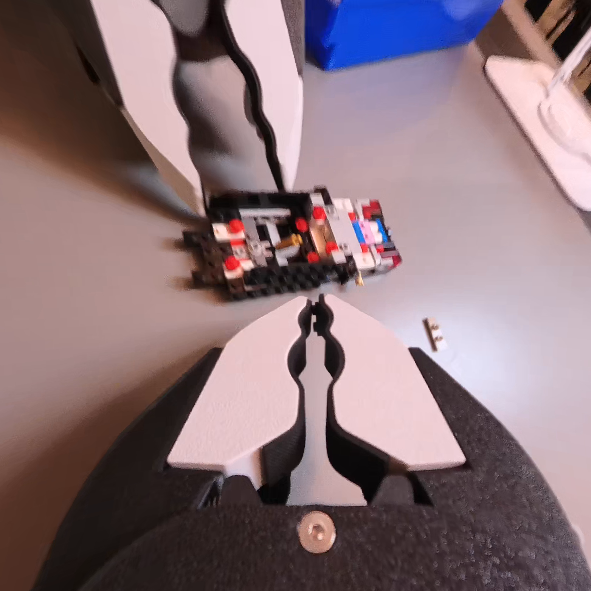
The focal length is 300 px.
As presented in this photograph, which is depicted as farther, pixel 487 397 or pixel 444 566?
pixel 487 397

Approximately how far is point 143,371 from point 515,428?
0.232 metres

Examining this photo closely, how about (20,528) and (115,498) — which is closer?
(115,498)

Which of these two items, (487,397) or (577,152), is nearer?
(487,397)

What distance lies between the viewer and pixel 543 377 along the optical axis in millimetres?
216

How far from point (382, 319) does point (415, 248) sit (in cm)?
7.2

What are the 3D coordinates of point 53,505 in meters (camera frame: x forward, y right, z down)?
(0.119, -0.093, 0.082)

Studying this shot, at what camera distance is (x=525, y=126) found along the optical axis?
35.3 cm

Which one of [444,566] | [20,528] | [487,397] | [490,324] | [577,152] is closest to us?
[444,566]

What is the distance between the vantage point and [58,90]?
19.9 centimetres

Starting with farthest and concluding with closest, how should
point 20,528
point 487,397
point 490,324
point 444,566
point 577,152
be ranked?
point 577,152
point 490,324
point 487,397
point 20,528
point 444,566

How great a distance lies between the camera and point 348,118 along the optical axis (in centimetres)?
26.9

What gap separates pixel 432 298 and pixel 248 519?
20.3cm

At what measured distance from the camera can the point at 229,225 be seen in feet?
0.581

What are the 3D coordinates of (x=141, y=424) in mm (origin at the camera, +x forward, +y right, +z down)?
(72, -36, 31)

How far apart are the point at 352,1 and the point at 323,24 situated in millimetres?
25

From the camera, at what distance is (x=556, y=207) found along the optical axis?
31.5 centimetres

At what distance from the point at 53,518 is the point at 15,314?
0.087 m

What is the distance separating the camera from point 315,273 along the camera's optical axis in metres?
0.177

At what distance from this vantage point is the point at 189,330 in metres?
0.161

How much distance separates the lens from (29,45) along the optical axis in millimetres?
206

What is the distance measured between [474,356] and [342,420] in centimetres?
18.0

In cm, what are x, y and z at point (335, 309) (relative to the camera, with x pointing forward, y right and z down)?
(11.4, 1.6, 0.6)
